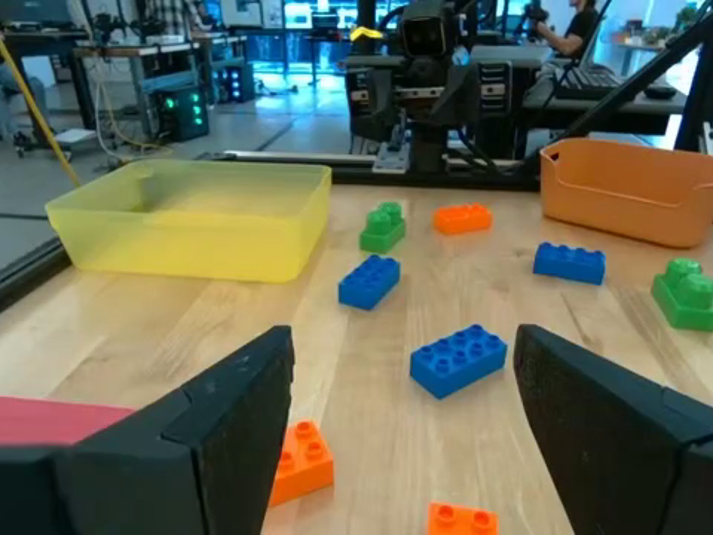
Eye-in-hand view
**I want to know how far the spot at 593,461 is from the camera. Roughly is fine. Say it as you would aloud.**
Eight centimetres

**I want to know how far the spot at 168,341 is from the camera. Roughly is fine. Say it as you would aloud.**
Thirty-eight centimetres

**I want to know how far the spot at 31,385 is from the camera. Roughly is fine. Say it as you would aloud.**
Thirty-three centimetres

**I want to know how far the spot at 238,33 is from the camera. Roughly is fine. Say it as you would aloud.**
Four hundred seventy centimetres

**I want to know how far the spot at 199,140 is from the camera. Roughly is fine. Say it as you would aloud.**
Four hundred twenty-six centimetres

